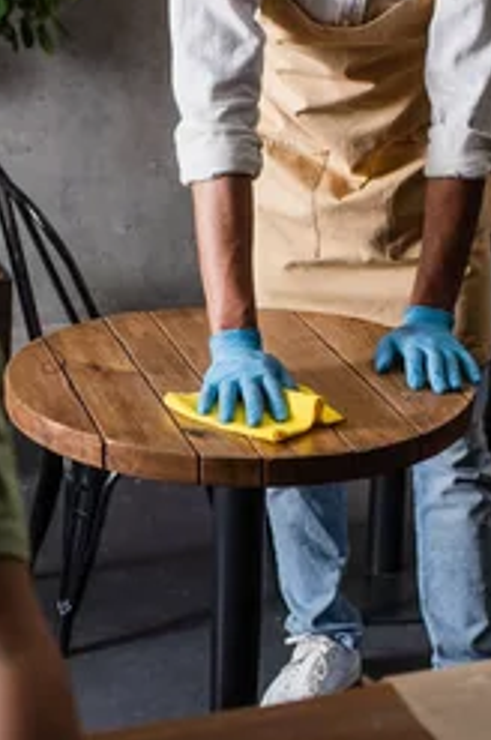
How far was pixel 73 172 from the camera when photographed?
4.18 metres

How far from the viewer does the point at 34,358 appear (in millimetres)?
2470

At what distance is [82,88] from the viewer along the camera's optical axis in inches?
163

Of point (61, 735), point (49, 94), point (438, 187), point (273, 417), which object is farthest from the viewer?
point (49, 94)

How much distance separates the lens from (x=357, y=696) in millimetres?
1307

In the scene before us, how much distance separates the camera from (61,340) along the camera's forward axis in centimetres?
255

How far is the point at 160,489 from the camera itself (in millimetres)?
3971

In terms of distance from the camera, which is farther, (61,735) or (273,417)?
(273,417)

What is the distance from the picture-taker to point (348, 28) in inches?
105

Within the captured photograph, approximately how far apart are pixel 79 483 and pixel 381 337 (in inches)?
29.1

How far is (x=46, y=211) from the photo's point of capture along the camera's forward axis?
13.8 ft

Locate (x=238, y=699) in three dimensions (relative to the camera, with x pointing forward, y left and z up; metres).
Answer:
(2.51, 0.01, -0.50)

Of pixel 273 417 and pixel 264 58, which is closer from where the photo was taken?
pixel 273 417

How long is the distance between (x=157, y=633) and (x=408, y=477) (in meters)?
0.65

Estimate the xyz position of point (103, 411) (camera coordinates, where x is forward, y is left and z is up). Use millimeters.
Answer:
(2238, 190, -57)

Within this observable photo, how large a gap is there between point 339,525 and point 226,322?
2.24ft

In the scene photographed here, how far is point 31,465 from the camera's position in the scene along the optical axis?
4.05 m

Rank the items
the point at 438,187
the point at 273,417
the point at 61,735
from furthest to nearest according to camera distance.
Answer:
the point at 438,187
the point at 273,417
the point at 61,735

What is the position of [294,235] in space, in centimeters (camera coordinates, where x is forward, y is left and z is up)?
(284, -8, 23)

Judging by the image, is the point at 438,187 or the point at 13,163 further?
the point at 13,163

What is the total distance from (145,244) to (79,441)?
84.4 inches

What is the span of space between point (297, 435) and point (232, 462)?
11 cm

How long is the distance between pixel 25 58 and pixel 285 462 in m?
2.23
